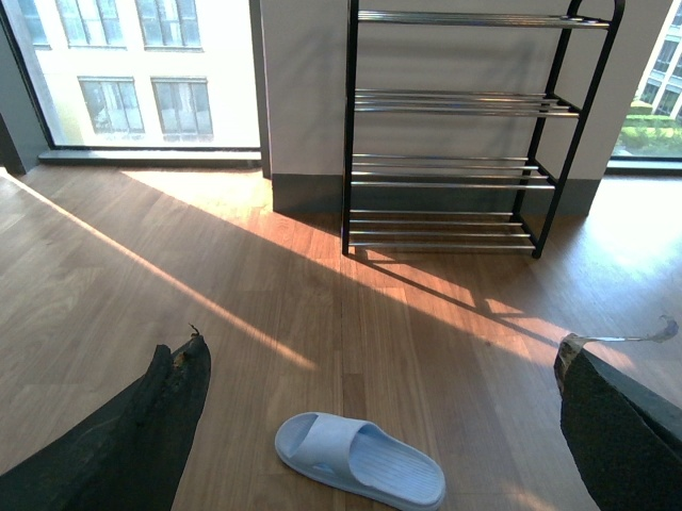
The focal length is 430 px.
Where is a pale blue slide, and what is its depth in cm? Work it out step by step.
Pixel: (344, 452)
Opposite edges: (279, 429), (445, 487)
Size in the image = √((445 − 279)² + (487 − 429)²) = 176 px
Actual size ≈ 24.3 cm
Depth = focal length × actual size / size in the image = 430 × 24.3 / 176 = 59.4 cm
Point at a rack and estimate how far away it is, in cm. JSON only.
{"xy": [529, 172], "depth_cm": 123.8}
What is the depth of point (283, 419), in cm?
65.4
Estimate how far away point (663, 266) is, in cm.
102.7
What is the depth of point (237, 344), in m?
0.773
